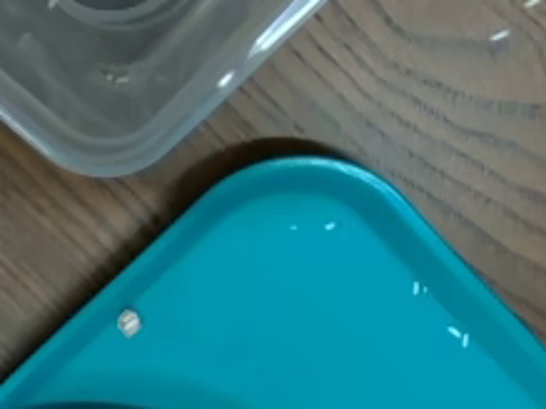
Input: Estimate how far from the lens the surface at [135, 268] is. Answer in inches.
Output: Looks like 11.1 inches.
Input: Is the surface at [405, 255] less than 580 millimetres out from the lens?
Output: Yes.
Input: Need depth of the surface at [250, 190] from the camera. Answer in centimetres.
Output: Estimated at 28.6 centimetres.
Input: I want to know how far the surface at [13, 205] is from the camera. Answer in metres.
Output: It's about 0.281 metres away.
